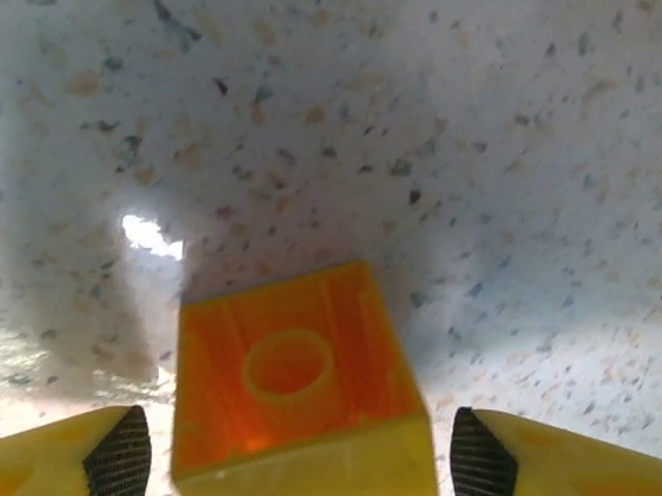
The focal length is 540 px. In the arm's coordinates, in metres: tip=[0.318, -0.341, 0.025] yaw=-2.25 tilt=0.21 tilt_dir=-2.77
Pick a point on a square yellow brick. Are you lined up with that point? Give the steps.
Square yellow brick: pixel (293, 432)
Where the gripper would land: (299, 435)
Gap right in the image ≈ -0.004 m
Gap up in the image ≈ 0.020 m
Image right, in the arm's axes = (cos(yaw), sin(yaw)) = (cos(-2.25), sin(-2.25)) = (-0.628, -0.778)
Image up, in the arm's axes = (-sin(yaw), cos(yaw)) = (0.778, -0.628)
Move = gap right * image right + gap up * image up = -0.004 * (-0.628, -0.778) + 0.020 * (0.778, -0.628) = (0.018, -0.009) m
Goal = tip + move = (0.318, -0.341) + (0.018, -0.009) = (0.336, -0.350) m
Length of the move = sqrt(0.018^2 + (-0.009)^2) = 0.02012 m
Lined up (within 0.02 m)? 0.02012 >= 0.02, so no
